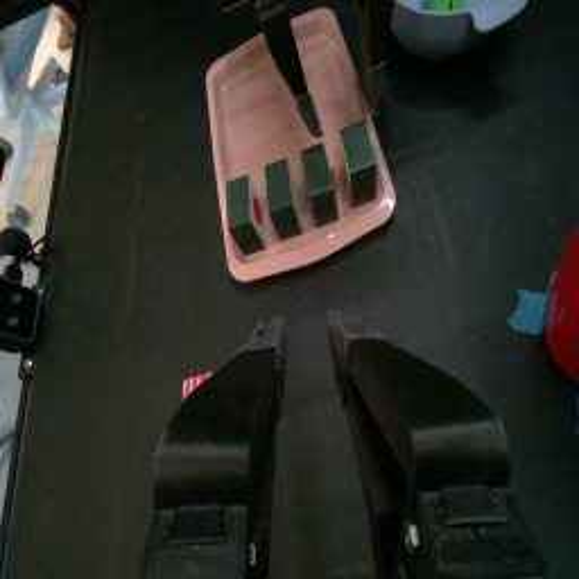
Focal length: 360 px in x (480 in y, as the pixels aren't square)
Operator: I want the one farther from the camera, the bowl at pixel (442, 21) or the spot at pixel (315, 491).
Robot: The bowl at pixel (442, 21)
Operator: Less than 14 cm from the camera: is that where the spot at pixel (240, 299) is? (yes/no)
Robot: No
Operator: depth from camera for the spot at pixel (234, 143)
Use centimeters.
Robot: 37 cm
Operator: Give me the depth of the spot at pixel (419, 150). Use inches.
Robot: 12 in
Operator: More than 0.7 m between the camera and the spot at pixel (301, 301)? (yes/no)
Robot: No
